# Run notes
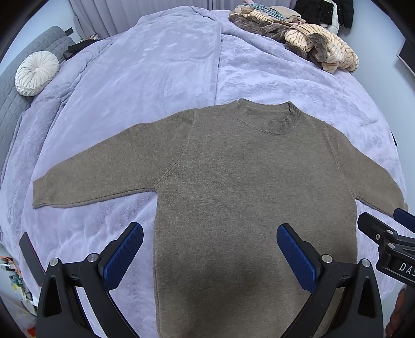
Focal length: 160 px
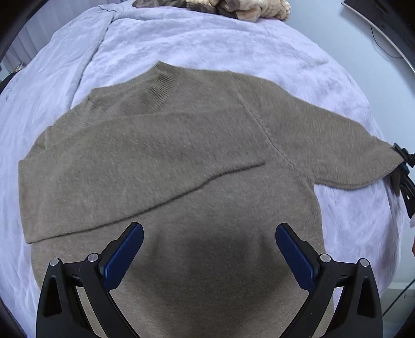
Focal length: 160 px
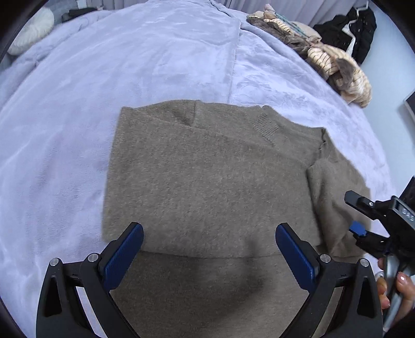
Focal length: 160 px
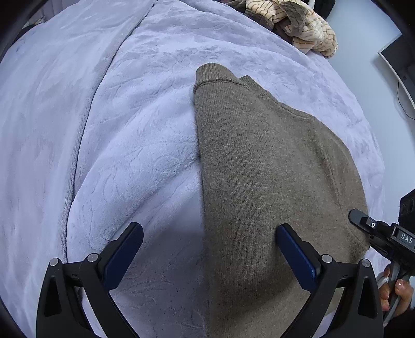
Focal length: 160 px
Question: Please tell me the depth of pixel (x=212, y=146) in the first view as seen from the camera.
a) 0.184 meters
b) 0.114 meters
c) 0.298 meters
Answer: c)

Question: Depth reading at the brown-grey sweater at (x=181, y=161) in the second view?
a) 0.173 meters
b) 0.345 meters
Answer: a)

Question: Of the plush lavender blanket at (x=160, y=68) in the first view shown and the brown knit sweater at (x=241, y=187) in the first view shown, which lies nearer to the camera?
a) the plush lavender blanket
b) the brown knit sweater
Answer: b)

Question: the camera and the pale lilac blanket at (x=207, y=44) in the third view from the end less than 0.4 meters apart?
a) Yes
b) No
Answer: a)

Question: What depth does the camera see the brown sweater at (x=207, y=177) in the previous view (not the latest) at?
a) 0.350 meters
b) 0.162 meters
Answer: b)

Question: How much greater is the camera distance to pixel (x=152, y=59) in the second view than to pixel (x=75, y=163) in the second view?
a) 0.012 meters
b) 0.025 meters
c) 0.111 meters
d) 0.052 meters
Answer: d)

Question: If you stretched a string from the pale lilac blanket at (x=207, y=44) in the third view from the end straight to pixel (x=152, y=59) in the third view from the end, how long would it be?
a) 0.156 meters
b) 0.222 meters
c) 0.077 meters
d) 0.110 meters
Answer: d)

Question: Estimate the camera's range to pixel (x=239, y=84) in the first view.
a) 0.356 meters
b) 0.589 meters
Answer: a)

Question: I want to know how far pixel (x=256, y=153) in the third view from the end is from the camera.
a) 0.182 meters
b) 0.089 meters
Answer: a)

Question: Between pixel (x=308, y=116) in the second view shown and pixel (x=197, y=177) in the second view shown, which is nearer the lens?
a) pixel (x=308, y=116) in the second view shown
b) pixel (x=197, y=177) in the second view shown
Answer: b)

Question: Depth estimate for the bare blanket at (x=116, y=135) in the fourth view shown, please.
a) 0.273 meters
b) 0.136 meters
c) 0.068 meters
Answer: b)

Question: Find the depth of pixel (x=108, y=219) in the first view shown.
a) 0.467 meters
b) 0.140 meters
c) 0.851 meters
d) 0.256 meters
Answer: d)

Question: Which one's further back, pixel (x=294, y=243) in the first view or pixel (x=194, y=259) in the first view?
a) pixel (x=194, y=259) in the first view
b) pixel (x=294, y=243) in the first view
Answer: a)

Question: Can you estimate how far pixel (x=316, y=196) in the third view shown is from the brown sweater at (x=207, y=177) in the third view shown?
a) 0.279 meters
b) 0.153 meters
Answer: b)

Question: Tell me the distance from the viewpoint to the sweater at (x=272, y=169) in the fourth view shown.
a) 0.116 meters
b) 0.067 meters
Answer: a)

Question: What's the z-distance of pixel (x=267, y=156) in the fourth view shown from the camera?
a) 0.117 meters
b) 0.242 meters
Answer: a)

